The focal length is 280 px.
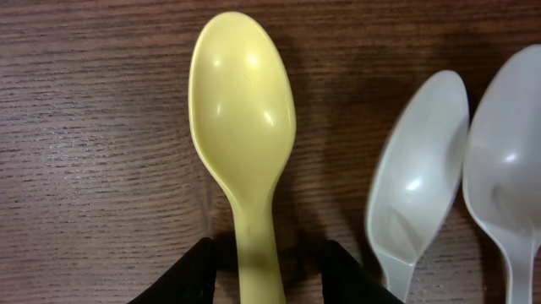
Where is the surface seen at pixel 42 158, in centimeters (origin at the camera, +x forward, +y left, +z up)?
(9.6, 8.0, -0.3)

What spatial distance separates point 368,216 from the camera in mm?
94

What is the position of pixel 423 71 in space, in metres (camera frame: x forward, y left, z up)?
(0.095, -0.054, 0.028)

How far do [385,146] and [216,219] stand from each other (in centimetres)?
6.5

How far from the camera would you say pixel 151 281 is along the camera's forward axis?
100 mm

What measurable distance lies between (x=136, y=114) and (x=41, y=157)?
3.7cm

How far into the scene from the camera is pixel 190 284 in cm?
6.7

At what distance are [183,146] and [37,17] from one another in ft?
0.215

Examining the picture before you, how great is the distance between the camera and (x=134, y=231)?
98mm

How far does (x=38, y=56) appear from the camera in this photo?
0.093 m

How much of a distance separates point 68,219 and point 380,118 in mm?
117

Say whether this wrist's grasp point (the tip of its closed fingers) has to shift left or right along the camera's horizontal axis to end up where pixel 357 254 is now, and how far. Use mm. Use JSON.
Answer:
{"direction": "right", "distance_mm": 33}

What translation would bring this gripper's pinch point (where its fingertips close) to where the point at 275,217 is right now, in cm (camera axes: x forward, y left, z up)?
(0.3, -0.3, 1.1)

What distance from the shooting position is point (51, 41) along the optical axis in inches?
3.66

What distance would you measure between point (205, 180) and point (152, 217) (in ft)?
0.077

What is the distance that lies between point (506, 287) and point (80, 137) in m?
0.165

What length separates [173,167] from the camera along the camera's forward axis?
0.097 m

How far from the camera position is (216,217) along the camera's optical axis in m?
0.098

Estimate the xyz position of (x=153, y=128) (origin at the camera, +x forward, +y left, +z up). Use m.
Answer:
(0.096, 0.040, 0.008)

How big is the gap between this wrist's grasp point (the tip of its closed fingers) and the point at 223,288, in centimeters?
2.3

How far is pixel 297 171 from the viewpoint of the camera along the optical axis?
0.097 m
